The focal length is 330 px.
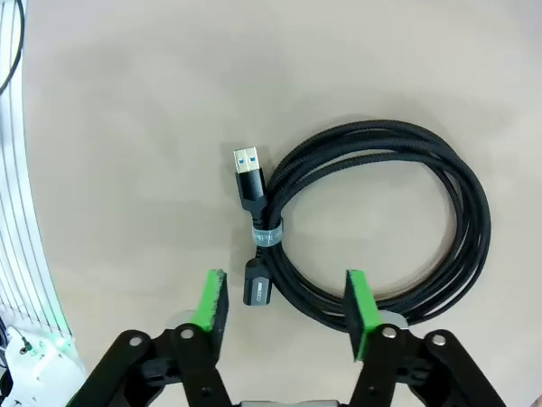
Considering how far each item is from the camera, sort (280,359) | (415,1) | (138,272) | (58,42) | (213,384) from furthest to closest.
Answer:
(280,359)
(138,272)
(58,42)
(415,1)
(213,384)

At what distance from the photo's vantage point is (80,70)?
0.571ft

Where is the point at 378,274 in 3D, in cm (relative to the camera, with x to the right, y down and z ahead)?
(7.3, 4.8, 21.0)

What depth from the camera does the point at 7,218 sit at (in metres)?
0.42

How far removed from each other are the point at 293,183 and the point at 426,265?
111mm

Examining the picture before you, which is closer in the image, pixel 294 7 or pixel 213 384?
pixel 213 384

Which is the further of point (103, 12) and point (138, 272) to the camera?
point (138, 272)

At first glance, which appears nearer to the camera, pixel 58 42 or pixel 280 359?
pixel 58 42

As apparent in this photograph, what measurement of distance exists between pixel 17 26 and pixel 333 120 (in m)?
0.44

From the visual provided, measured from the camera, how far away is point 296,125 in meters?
0.18

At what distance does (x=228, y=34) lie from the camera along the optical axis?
159mm

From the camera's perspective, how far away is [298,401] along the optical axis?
10.99 inches

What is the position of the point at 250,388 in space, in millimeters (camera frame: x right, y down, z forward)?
(-20, 175, 277)

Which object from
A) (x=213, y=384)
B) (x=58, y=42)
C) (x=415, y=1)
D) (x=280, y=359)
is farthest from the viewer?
(x=280, y=359)

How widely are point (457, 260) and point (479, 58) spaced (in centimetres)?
12.8

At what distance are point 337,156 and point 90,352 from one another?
320 millimetres

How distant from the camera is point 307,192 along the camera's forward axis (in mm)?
191

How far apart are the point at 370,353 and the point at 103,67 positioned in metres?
0.20

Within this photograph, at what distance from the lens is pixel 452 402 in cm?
7.6

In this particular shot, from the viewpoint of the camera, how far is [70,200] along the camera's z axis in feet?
0.70

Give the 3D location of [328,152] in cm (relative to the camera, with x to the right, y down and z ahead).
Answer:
(3.0, -2.7, 16.9)

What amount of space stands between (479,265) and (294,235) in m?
0.13

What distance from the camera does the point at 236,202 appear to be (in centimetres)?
19.9
